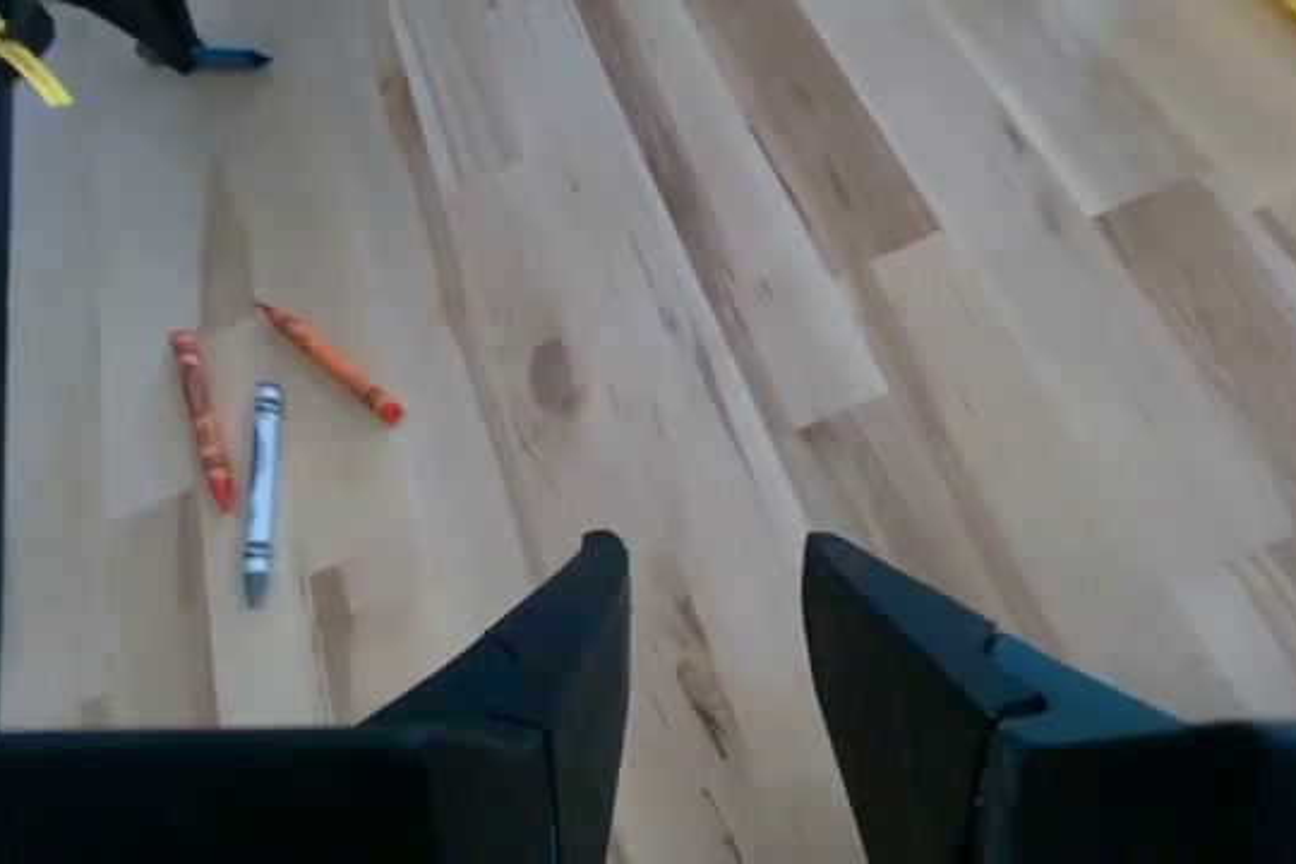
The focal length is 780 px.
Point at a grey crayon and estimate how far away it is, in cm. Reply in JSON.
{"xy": [267, 394], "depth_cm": 31.8}
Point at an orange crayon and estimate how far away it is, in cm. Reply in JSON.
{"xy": [294, 327], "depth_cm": 32.8}
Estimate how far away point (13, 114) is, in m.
0.442
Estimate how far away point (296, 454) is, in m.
0.312
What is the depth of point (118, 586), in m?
0.309
